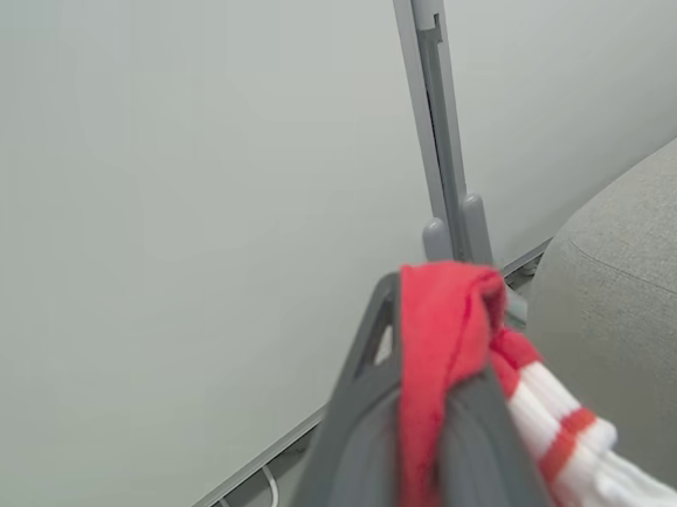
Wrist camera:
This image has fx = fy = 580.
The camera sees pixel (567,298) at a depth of 0.508 m.
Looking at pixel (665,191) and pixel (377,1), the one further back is pixel (377,1).
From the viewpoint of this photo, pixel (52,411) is 0.578 m away.
